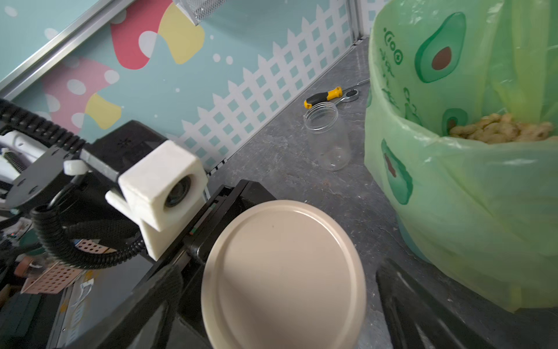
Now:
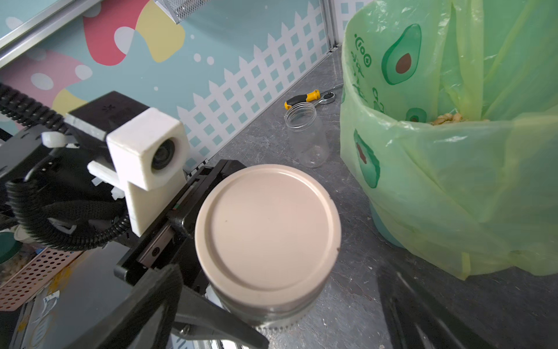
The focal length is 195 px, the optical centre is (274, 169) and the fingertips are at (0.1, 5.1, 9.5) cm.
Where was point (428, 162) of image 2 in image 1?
[478, 185]
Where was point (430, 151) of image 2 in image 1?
[482, 173]
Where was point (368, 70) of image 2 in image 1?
[399, 68]
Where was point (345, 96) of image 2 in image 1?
[372, 100]
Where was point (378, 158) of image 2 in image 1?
[411, 174]
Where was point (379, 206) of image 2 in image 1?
[410, 224]
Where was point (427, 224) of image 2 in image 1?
[470, 250]
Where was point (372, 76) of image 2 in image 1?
[404, 74]
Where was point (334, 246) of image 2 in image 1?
[360, 293]
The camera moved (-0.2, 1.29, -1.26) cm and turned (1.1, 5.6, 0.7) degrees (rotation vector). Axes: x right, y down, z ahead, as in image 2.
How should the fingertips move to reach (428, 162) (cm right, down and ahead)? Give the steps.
In image 1: (478, 185)
Lens distortion: small
Without the rotation = (478, 185) rotated by (-1.1, -5.6, -0.7) degrees = (442, 185)
Shift in y = 185 - 162 = 23 px
Pixels from centre = 185 - 169 = 16 px
Depth = (focal length * move down - pixels from centre * move ahead) / shift = (195 * 1.29 - 16 * (-1.26)) / 23 = (251.55 - (-20.16)) / 23 = 271.71 / 23 = 11.8 cm
Right of the camera = (x - centre x) * depth / focal length = (428 - 274) * 11.8 / 195 = 9.3 cm
Down from the camera = (y - centre y) * depth / focal length = (162 - 169) * 11.8 / 195 = -0.4 cm
Offset = (right, down, depth) - fingertips = (9.3, -0.4, 11.8) - (0.1, 5.1, 9.5) = (9.2, -5.5, 2.3) cm
Between the fingers? no
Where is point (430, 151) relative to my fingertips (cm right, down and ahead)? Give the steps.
In image 1: (482, 173)
Lens distortion: small
Without the rotation = (482, 173) rotated by (-1.1, -5.6, -0.7) degrees = (445, 174)
Shift in y = 174 - 151 = 23 px
Pixels from centre = 174 - 169 = 5 px
Depth = (focal length * move down - pixels from centre * move ahead) / shift = (195 * 1.29 - 5 * (-1.26)) / 23 = (251.55 - (-6.3)) / 23 = 257.85 / 23 = 11.2 cm
Right of the camera = (x - centre x) * depth / focal length = (430 - 274) * 11.2 / 195 = 9.0 cm
Down from the camera = (y - centre y) * depth / focal length = (151 - 169) * 11.2 / 195 = -1.0 cm
Offset = (right, down, depth) - fingertips = (9.0, -1.0, 11.2) - (0.1, 5.1, 9.5) = (8.9, -6.1, 1.7) cm
Between the fingers? no
